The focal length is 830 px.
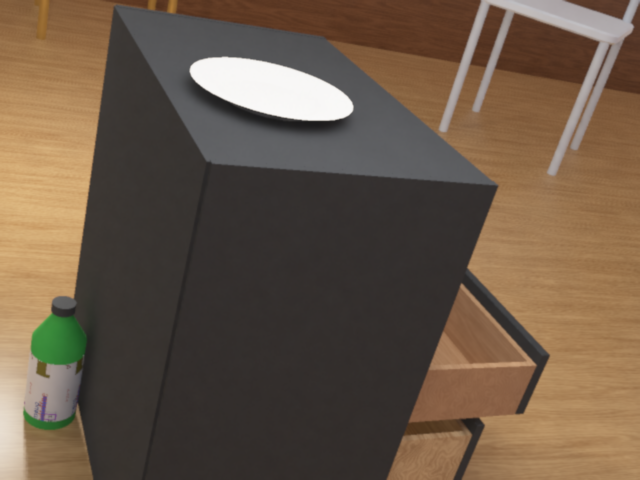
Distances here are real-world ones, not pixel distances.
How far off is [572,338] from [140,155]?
1.12 meters

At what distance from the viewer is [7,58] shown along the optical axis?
2.32m

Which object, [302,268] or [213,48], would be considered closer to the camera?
[302,268]

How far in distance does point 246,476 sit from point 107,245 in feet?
1.10

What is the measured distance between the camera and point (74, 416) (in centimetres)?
113.8

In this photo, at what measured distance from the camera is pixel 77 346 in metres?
1.07

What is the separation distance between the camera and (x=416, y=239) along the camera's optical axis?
0.80 m

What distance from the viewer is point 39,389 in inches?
42.53

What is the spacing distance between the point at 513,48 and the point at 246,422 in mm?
3247

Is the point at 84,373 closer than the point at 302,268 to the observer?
No

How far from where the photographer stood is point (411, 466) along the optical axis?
100.3cm

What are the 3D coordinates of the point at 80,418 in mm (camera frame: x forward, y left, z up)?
(1145, 330, -246)

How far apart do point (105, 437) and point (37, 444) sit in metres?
0.14

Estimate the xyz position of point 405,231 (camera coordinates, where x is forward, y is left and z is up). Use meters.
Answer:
(0.789, -0.081, 0.008)

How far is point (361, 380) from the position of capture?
0.87 m

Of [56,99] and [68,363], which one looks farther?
[56,99]

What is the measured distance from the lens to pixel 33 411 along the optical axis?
1.10 meters
